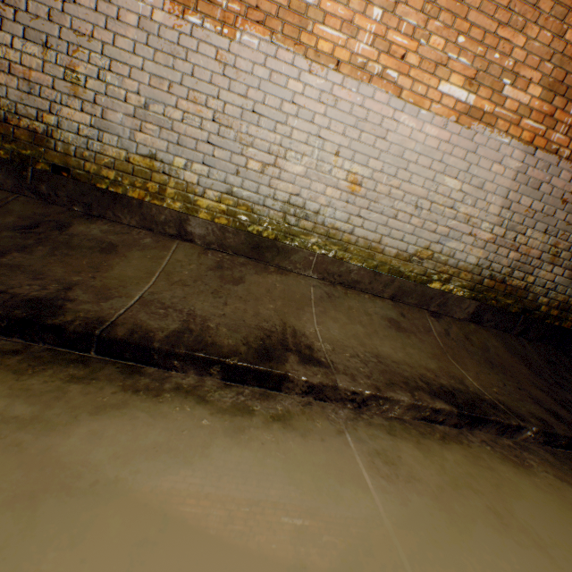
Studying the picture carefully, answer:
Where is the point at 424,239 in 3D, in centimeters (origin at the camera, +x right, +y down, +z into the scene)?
(145, -48, 300)

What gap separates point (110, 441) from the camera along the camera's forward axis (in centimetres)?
96

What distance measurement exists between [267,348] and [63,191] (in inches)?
87.1

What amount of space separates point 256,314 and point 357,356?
30.5 inches

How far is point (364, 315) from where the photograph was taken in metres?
2.58

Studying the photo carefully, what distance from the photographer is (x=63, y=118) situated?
7.78 feet

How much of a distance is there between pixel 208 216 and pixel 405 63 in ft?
7.37

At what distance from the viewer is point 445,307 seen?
3.10m

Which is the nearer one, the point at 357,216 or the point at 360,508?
the point at 360,508

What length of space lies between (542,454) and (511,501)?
768mm

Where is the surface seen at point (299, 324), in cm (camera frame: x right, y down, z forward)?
(10, 29, 217)

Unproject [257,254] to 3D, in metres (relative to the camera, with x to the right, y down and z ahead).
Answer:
(-0.27, -0.30, 2.72)

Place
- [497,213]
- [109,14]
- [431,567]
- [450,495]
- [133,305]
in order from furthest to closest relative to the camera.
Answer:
[497,213]
[109,14]
[133,305]
[450,495]
[431,567]

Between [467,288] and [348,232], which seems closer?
[348,232]

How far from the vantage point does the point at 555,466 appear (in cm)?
167

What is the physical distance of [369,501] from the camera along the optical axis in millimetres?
1031

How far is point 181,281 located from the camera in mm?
2152

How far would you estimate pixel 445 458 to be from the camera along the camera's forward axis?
1.42m

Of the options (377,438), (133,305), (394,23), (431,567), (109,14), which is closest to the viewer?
(431,567)

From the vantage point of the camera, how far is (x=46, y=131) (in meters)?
2.38

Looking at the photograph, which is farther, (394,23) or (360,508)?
(394,23)

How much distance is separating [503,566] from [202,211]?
2.80 metres

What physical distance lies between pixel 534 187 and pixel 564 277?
1.16 metres
